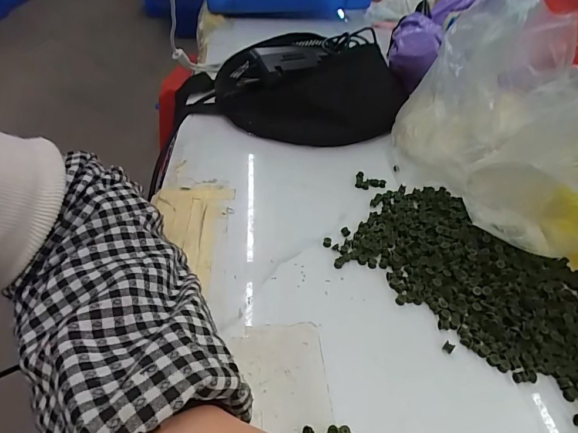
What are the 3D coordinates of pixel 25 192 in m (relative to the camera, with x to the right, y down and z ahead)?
(-0.156, -0.014, 0.222)

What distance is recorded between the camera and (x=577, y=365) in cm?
27.3

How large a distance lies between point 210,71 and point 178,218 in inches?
12.15

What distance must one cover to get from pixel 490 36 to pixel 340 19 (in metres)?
0.547

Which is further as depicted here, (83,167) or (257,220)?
(257,220)

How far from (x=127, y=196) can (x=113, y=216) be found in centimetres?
2.4

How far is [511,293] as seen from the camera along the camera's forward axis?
298mm

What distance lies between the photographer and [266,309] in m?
0.293

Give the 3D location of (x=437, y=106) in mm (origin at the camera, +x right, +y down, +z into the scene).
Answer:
(141, -105, 357)

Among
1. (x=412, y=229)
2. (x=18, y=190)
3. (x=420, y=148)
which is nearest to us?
(x=18, y=190)

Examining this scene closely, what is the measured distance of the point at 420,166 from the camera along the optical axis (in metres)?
0.401

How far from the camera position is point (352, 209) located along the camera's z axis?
379 millimetres

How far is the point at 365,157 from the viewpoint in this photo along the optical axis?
1.448ft

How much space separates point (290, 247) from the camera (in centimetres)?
33.9

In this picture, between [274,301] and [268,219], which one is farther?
[268,219]

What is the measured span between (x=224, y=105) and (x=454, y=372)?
39.8cm

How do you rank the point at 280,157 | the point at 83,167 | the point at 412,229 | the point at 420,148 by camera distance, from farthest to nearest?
1. the point at 280,157
2. the point at 420,148
3. the point at 412,229
4. the point at 83,167

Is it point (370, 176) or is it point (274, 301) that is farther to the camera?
point (370, 176)

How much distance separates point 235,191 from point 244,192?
11 mm

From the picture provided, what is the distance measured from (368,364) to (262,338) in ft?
0.259

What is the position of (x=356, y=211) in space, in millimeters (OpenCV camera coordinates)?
(67, -5, 375)

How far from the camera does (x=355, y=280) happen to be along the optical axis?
1.059 ft

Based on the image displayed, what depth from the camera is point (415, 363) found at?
0.272m
